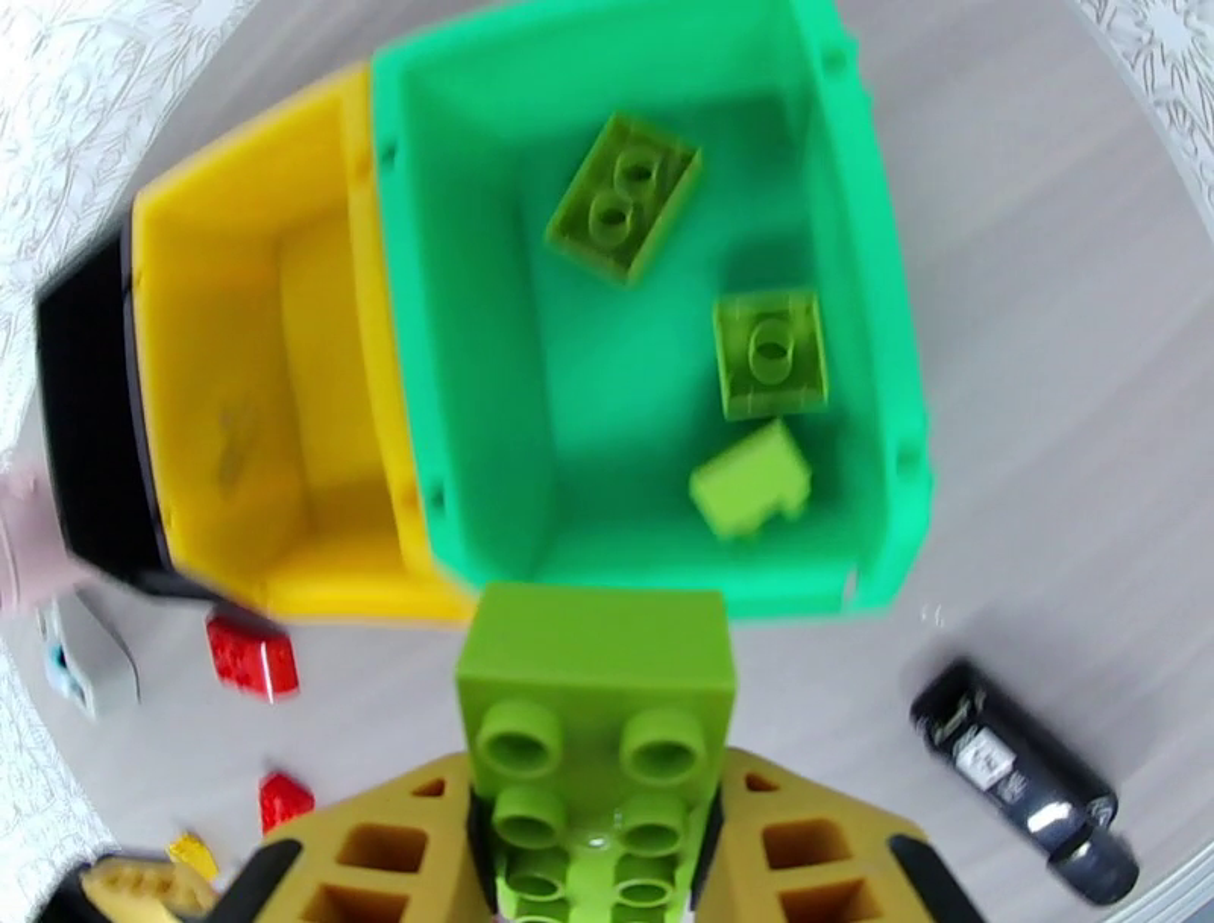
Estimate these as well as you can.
Prompt: In the OpenGL convention, where the camera looks down the negative z axis, which object has the more negative z value, the lime green lego at pixel x=597, y=694 or the lime green brick at pixel x=756, y=481?
Response: the lime green brick

Prompt: Say the yellow bin at pixel x=279, y=447 is blown leftward. Does it drift toward the middle or the edge of the image?
Response: the edge

Prompt: Sweeping upward from the bottom border of the picture, would the lime green lego at pixel x=597, y=694 be reached before the lime green brick at pixel x=756, y=481?
Response: yes

Prompt: Leaving out the nearer of the lime green lego at pixel x=597, y=694 and the lime green brick at pixel x=756, y=481 to the camera, is the lime green brick at pixel x=756, y=481 the one left?
Response: yes

Prompt: If the picture were flipped upside down, would the lime green lego at pixel x=597, y=694 be below the lime green brick at pixel x=756, y=481?
Response: no

Prompt: In photo terms, if a rope tied to the yellow bin at pixel x=279, y=447 is pulled rightwards, does the yellow bin at pixel x=279, y=447 move toward the centre or away from the centre?
Response: toward the centre

